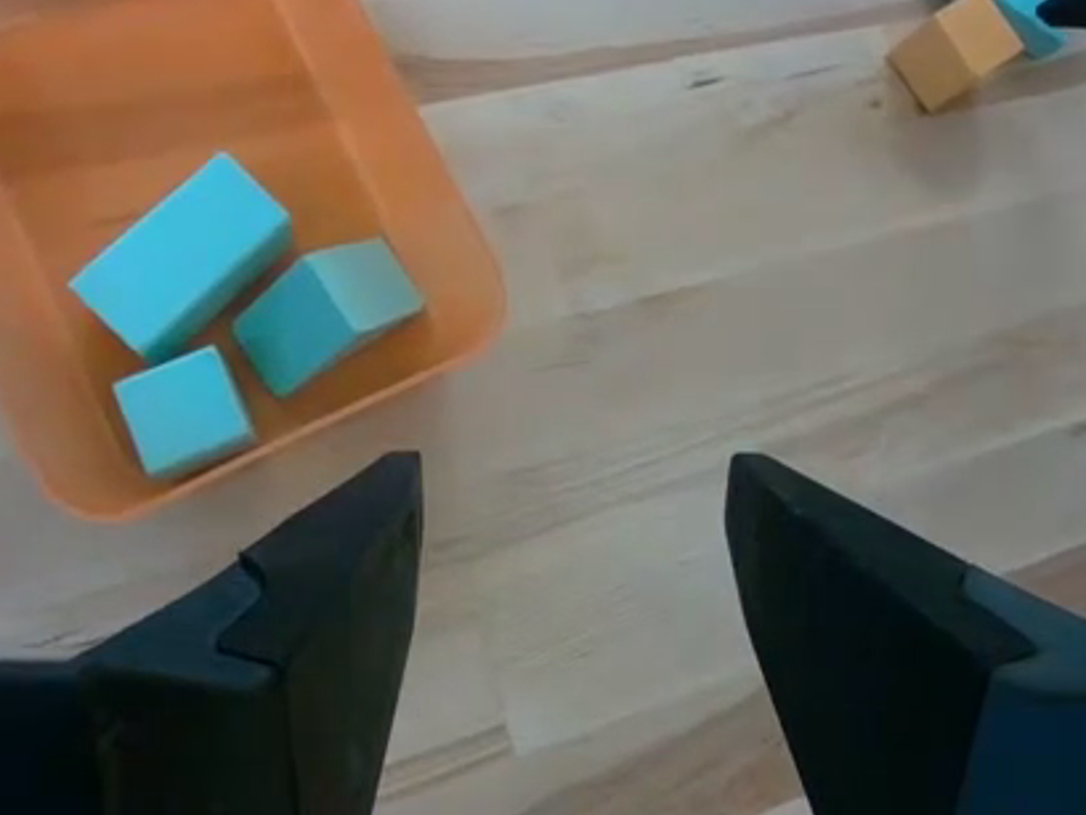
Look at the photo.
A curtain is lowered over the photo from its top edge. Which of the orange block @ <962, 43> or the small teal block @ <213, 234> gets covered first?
the orange block
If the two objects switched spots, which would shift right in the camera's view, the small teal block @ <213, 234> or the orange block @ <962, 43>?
the small teal block
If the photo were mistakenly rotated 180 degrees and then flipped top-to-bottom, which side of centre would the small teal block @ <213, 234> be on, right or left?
right
